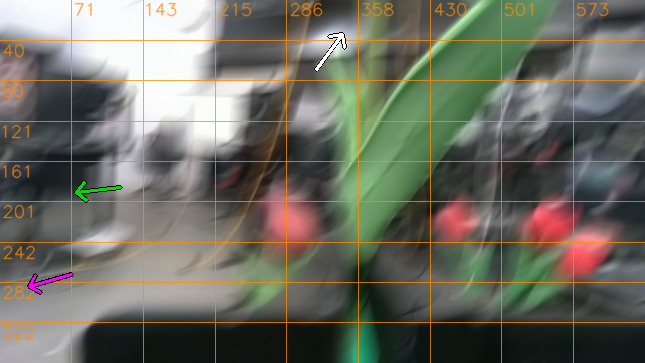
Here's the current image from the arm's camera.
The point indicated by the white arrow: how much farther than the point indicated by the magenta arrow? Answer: The point indicated by the white arrow is 5.5 ft farther back.
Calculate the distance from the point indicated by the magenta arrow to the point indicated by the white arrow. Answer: Approximately 12.2 ft.
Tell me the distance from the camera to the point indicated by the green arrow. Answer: 12.6 ft.
